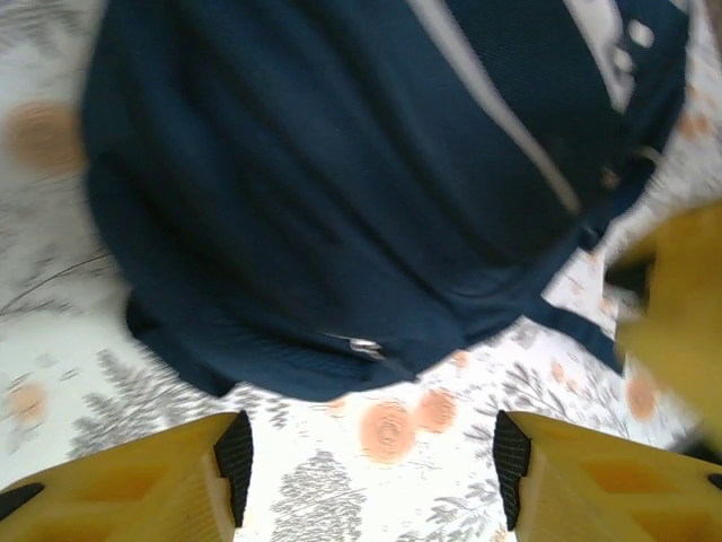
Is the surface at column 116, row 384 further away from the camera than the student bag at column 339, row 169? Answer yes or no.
Yes.
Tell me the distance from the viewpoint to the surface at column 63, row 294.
Approx. 21.6 centimeters.
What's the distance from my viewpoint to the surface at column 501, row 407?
Approx. 32.3 centimeters.
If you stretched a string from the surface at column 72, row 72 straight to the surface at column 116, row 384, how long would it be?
Approx. 16.7 centimeters.
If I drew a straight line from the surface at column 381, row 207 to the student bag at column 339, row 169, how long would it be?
Approx. 2.3 centimeters.
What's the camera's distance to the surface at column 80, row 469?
Approx. 6.8 centimeters.
